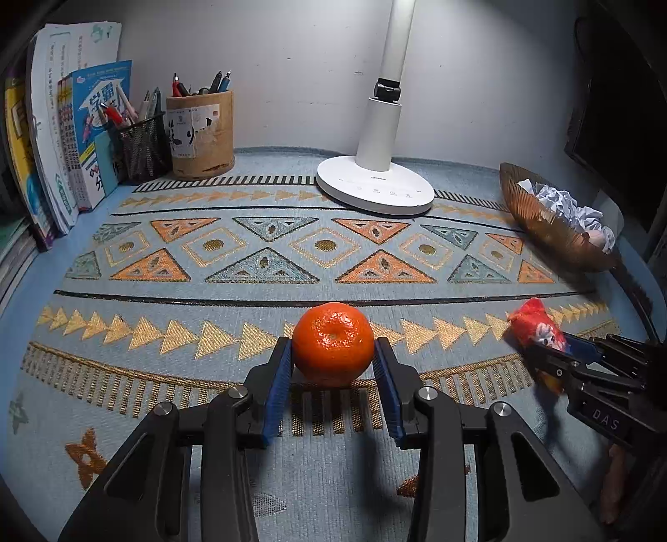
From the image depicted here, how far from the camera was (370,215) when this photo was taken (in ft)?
0.894

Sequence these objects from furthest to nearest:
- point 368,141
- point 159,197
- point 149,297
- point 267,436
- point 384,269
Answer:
point 368,141 → point 159,197 → point 384,269 → point 149,297 → point 267,436

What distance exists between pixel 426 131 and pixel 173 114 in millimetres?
391

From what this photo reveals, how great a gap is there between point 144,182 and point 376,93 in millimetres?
354

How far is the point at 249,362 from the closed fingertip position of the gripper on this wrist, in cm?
5.1

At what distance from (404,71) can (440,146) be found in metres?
0.152

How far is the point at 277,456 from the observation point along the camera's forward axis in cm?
10.3

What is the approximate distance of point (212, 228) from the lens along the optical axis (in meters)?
0.226

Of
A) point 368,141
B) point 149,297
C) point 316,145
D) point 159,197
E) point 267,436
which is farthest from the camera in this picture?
point 316,145

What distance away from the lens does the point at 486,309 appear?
192 millimetres

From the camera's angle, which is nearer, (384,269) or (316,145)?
(384,269)

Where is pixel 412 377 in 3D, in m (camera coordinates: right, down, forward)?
(0.031, 0.038, 0.089)

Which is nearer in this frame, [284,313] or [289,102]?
[284,313]

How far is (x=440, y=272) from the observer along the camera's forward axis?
21.9cm

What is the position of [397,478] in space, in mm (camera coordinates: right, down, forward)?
(34, 103, 99)

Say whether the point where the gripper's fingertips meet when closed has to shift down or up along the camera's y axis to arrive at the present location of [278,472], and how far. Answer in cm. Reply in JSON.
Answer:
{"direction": "down", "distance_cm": 6.0}

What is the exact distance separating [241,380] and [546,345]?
208mm

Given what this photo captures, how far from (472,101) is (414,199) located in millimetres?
264

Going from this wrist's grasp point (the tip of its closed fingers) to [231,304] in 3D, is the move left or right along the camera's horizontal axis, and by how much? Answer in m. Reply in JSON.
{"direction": "left", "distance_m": 0.069}

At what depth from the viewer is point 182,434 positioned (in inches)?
2.41

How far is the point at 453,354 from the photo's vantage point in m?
0.158

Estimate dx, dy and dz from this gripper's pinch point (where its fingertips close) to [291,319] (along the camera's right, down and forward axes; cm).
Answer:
(-2.6, -0.7, 3.5)

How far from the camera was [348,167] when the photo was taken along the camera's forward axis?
0.325m

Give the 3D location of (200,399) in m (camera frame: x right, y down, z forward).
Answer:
(-0.072, 0.067, 0.118)

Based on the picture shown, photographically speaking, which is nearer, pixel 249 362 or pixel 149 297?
pixel 249 362

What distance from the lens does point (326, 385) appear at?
115 mm

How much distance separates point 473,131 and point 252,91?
1.258 feet
